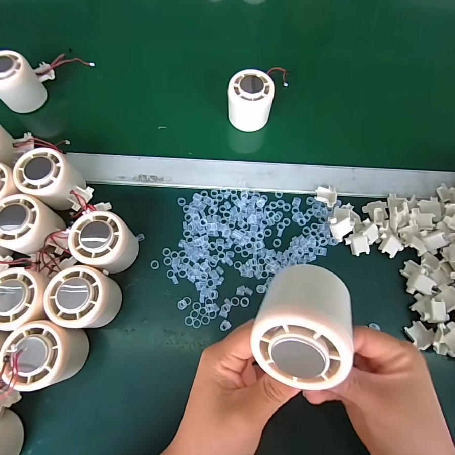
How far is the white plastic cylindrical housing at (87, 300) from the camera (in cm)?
29.6
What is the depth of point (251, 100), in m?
0.362
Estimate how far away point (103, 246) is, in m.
0.290
